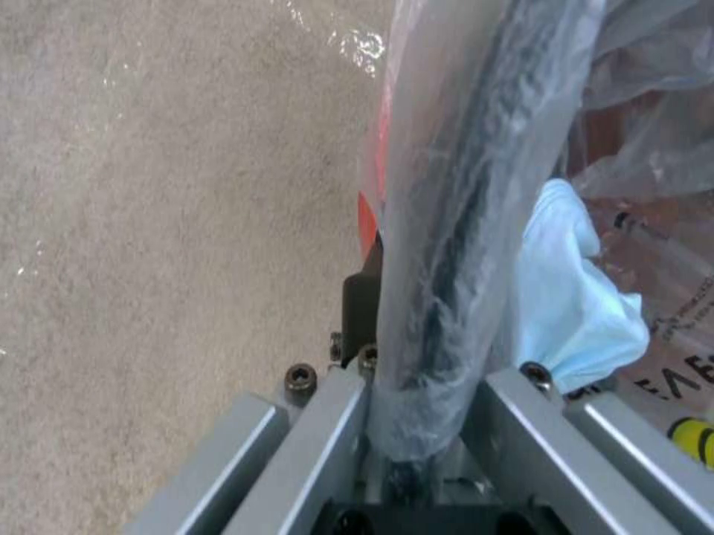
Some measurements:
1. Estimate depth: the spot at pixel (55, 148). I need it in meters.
About 0.400 meters.
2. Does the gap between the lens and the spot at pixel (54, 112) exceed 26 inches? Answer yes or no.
No.
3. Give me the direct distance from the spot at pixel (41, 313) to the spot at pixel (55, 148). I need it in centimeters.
About 13.8 centimeters.
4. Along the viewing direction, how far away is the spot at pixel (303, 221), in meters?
About 0.437 meters.
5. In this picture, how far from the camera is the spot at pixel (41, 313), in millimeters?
About 385 millimeters.
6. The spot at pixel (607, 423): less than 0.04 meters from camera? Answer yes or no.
No.
